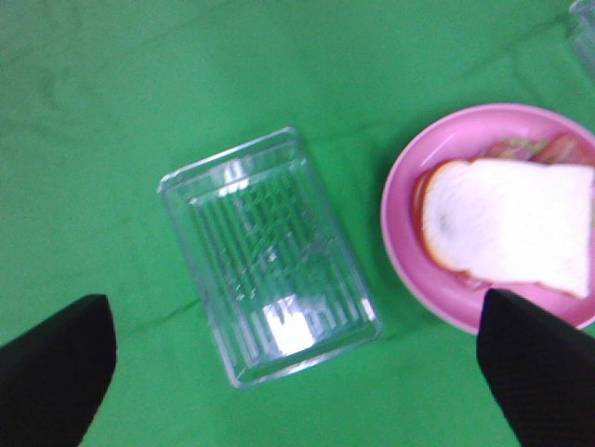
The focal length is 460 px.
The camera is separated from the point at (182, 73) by 47.4 centimeters.
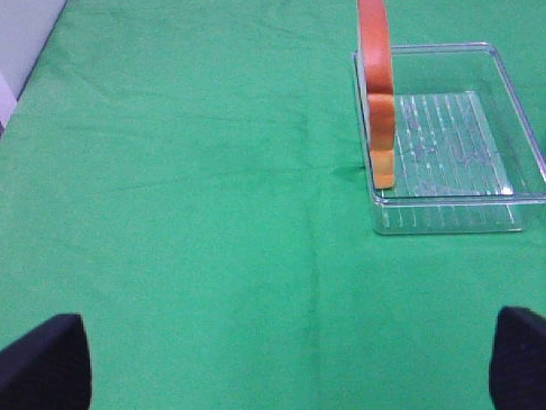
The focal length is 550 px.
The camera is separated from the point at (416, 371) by 37.0 centimeters.
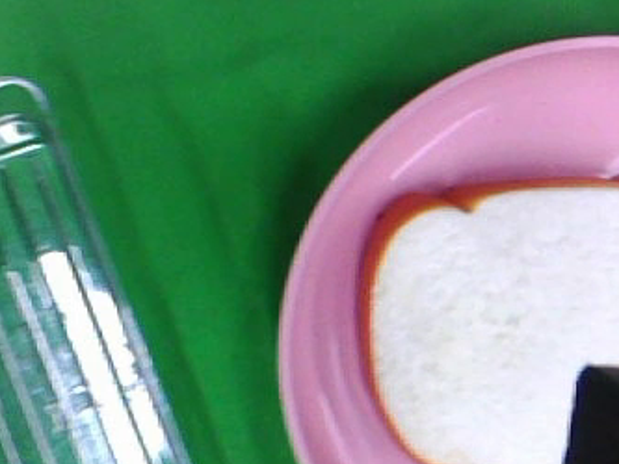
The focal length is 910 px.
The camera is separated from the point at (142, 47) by 30.9 centimeters.
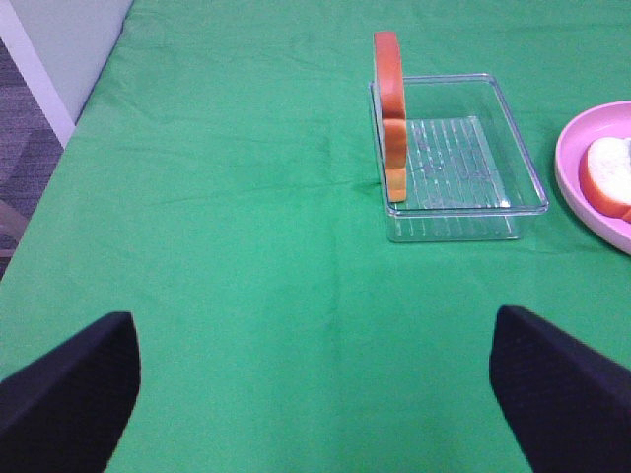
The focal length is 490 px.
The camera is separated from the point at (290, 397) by 35.9 centimeters.
